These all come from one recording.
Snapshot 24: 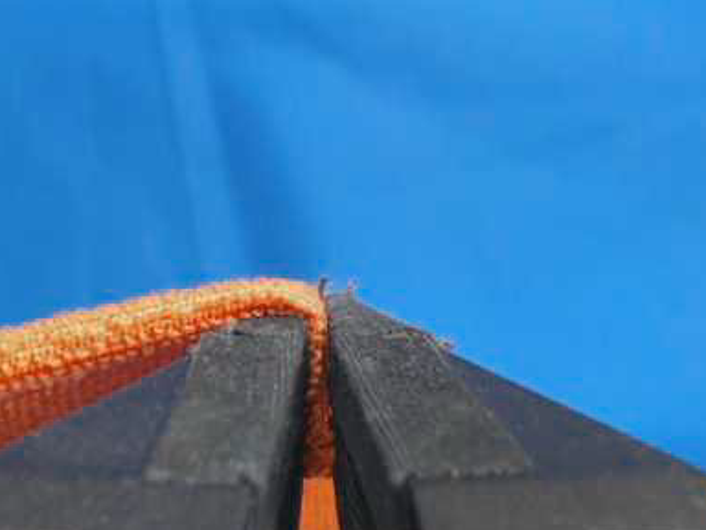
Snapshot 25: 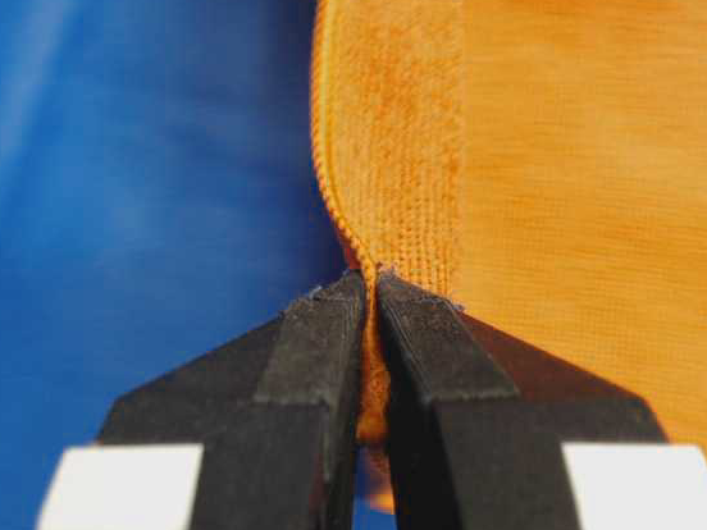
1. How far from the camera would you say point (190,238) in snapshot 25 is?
Roughly 0.248 metres from the viewpoint.
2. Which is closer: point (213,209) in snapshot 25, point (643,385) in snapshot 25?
Going with point (643,385) in snapshot 25.
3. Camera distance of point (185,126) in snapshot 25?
About 0.259 metres.
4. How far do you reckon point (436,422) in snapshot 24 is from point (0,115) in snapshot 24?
It comes to 0.269 metres.
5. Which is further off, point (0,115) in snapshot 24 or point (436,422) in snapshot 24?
Point (0,115) in snapshot 24 is the farther one.
